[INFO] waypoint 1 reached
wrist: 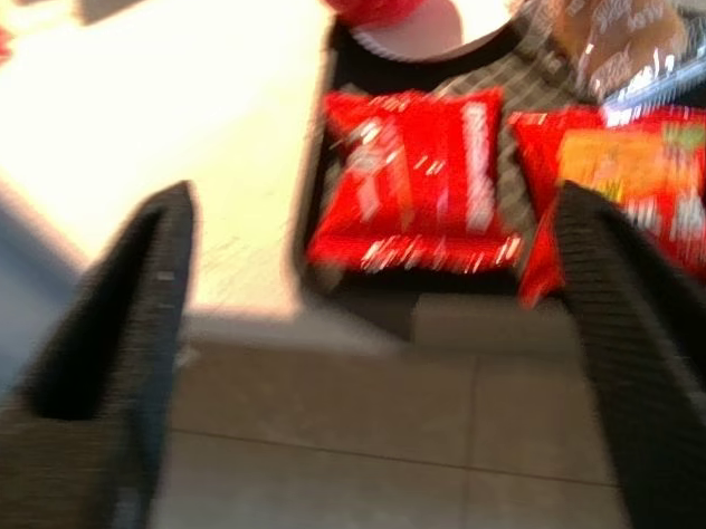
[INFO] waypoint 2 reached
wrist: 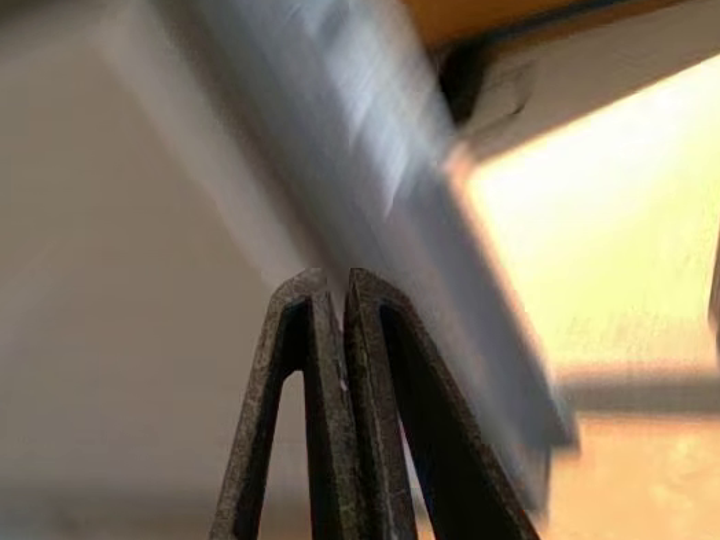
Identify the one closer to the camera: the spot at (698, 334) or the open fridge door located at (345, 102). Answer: open fridge door located at (345, 102)
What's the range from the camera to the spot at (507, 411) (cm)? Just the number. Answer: 48.6
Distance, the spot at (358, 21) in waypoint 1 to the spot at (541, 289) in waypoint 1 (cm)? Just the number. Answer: 19.0
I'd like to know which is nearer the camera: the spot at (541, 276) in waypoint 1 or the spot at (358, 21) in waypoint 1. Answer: spot at (541, 276) in waypoint 1
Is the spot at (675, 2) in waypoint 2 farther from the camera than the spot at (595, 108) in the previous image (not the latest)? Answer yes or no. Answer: yes
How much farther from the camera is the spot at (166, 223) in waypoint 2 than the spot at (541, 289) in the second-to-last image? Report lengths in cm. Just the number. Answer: 6.0
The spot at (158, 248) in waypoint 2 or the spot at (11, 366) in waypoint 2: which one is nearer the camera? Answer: spot at (158, 248) in waypoint 2
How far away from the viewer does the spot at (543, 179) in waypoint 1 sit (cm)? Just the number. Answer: 34.3
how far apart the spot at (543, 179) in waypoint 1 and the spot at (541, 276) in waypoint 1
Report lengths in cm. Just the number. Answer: 5.0
